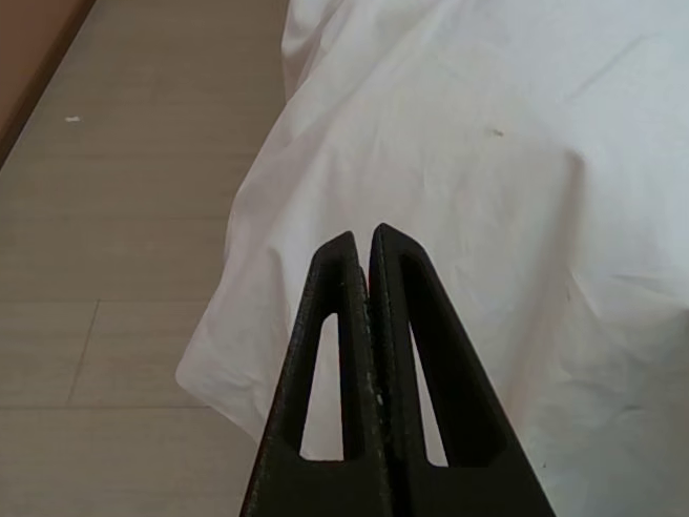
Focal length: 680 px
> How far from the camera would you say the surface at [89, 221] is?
1131 mm.
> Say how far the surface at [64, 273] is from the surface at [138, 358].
220 mm.
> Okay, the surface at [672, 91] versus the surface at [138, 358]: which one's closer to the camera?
The surface at [672, 91].
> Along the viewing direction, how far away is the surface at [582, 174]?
280 mm.
